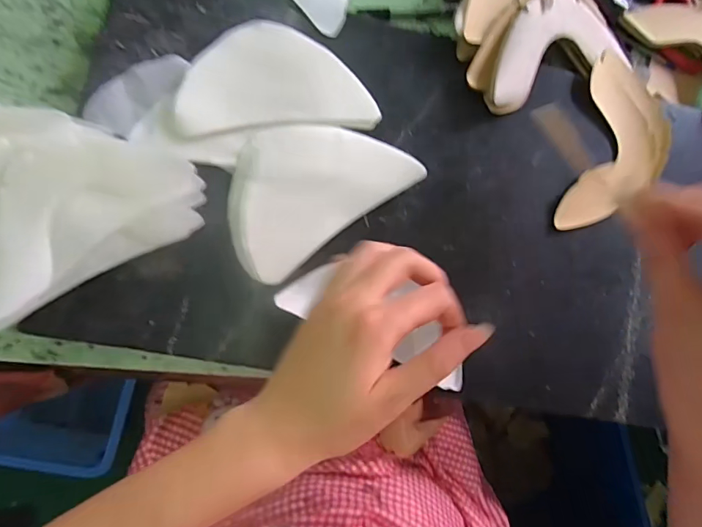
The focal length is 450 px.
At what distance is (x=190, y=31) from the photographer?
0.37m

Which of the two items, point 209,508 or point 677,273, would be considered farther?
point 209,508

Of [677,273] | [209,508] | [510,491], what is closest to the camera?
[677,273]

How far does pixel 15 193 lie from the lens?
0.35 m

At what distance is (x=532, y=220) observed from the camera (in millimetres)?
367

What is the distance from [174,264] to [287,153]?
11.8 cm

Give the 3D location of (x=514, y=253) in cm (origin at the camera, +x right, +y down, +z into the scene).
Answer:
(14.1, -0.8, 36.6)

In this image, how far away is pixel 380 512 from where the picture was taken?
14.13 inches

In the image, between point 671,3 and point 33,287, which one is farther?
point 671,3

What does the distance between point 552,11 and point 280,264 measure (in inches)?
12.28

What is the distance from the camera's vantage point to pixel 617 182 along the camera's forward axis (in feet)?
1.20

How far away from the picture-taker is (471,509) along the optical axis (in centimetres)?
44.4

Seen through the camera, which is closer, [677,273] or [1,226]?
[677,273]

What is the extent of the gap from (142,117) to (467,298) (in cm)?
28.6

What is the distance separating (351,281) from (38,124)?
0.26 meters

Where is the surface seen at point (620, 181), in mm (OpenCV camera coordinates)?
(239, -72, 365)

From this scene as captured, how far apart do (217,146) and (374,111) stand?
0.12 meters

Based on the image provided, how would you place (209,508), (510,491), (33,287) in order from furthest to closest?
1. (510,491)
2. (33,287)
3. (209,508)

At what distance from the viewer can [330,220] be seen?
35.6 centimetres

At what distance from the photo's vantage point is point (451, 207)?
0.36 meters

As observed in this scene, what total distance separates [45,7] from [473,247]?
391mm

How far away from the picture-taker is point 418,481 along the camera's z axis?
41.3cm

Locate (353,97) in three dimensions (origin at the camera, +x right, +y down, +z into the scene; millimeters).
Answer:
(5, -134, 366)
